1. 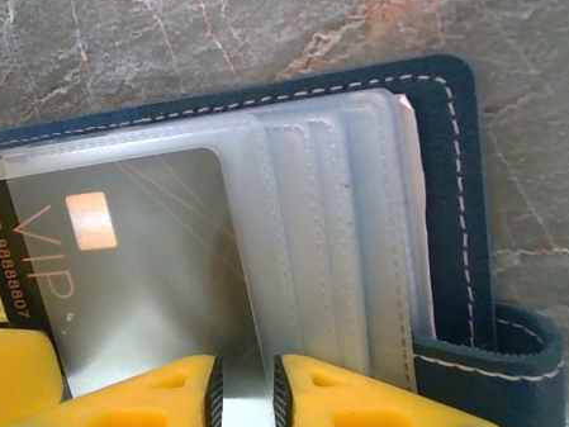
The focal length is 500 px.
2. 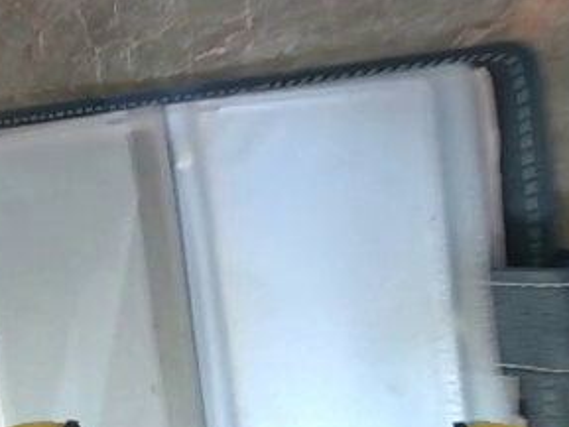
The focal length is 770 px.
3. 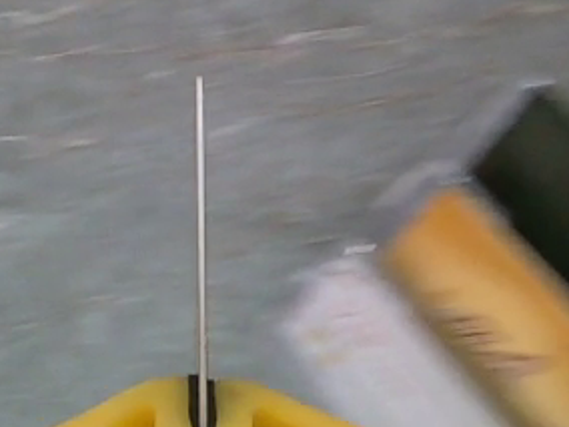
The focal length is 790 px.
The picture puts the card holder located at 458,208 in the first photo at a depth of 7.6 cm.
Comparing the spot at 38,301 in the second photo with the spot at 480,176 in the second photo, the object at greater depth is the spot at 38,301 in the second photo.
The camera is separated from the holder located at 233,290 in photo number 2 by 17.2 cm.
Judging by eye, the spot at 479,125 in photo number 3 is 28.4 cm from the camera.
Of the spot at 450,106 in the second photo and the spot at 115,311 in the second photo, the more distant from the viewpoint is the spot at 115,311 in the second photo.
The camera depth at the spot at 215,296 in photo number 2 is 17.4 cm.
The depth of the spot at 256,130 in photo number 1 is 7.7 cm.
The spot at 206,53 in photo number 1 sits 8.8 cm from the camera.
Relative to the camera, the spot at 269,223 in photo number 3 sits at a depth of 28.8 cm.
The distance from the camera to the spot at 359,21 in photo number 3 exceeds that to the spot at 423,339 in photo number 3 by 8.1 cm.
